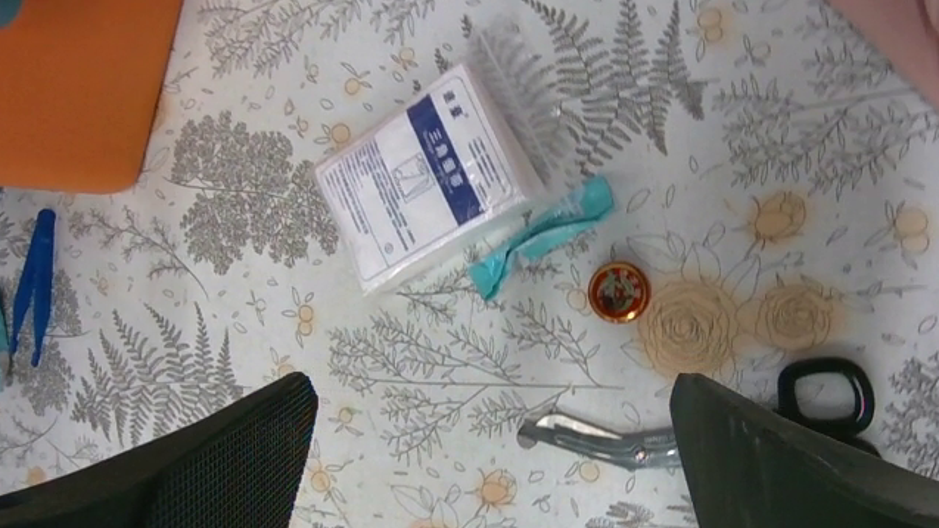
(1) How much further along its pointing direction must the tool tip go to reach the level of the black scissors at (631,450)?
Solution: 5 centimetres.
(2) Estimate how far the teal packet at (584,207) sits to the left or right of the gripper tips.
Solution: 4 centimetres right.
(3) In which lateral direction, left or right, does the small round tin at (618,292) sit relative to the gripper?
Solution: Right.
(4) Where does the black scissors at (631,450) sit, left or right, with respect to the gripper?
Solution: Right.
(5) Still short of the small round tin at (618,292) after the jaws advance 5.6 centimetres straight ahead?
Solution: Yep.
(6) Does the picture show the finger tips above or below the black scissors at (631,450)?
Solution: Above.
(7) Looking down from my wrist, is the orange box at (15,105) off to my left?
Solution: Yep.
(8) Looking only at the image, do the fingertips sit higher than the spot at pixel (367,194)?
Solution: Nope.
